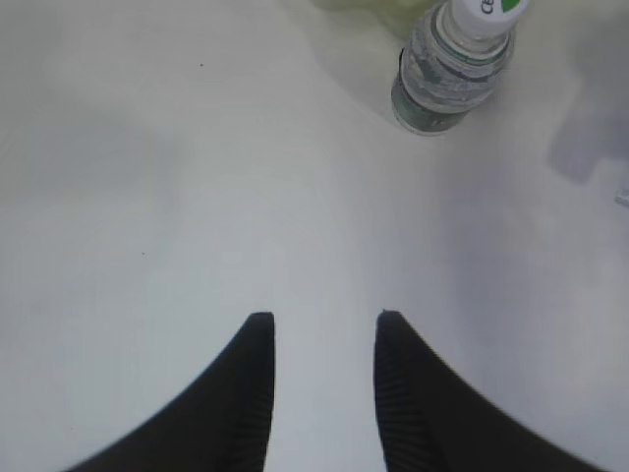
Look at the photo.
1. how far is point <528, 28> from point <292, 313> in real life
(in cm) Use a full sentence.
Measured point to point, point <292, 313> and point <528, 28> are 29.3 centimetres apart.
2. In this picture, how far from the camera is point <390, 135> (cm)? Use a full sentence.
The camera sees point <390, 135> at a depth of 38.9 centimetres.
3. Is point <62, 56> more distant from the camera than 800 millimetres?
no
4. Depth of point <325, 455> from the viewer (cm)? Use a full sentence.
Seen from the camera, point <325, 455> lies at a depth of 38.6 centimetres.
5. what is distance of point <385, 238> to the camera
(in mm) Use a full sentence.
In this image, the depth of point <385, 238> is roughly 387 millimetres.
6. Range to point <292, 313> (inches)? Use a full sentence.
From where the picture was taken, point <292, 313> is about 15.4 inches away.
